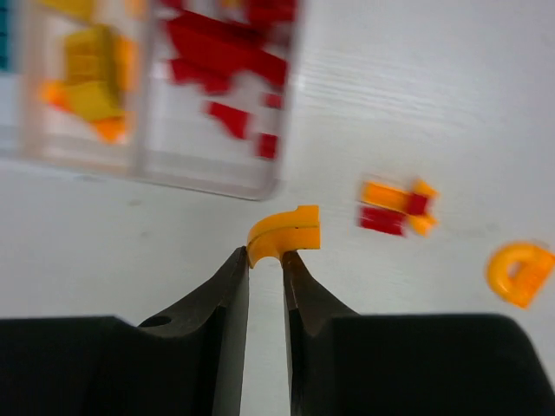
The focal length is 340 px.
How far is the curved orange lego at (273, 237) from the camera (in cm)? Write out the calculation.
True size: about 3.3 cm
Endpoints: (247, 245), (319, 224)
Size in the image = sqrt((319 - 247)^2 + (245 - 224)^2) = 75 px
Distance = focal length * true size / size in the image = 340 * 3.3 / 75 = 15.0 cm
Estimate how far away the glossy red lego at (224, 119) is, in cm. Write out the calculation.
True size: about 2.7 cm
Endpoints: (209, 114), (245, 126)
Size in the image = sqrt((245 - 209)^2 + (126 - 114)^2) = 38 px
Distance = focal length * true size / size in the image = 340 * 2.7 / 38 = 24.2 cm
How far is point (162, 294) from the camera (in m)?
0.287
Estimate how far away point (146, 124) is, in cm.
25.1
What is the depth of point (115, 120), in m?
0.239
